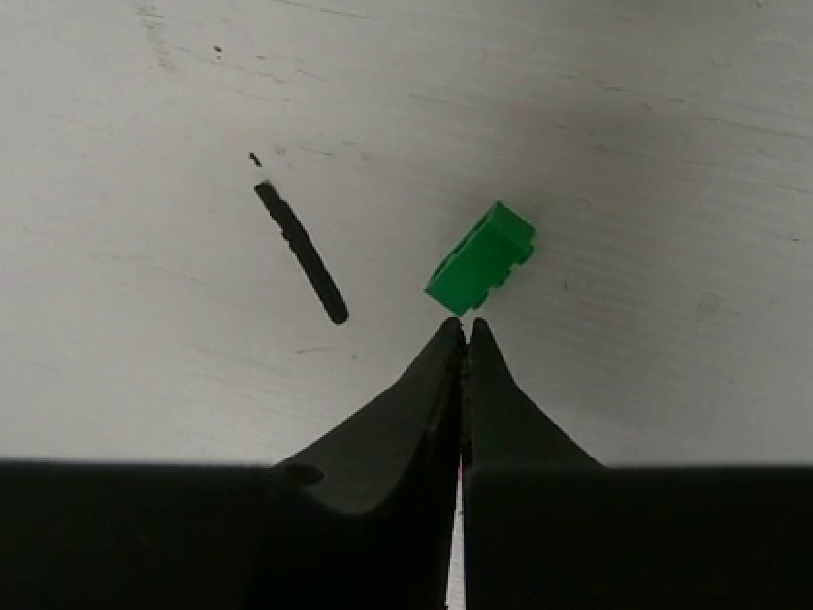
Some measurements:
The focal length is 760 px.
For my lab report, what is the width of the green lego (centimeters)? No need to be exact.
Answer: Approximately 1 cm.
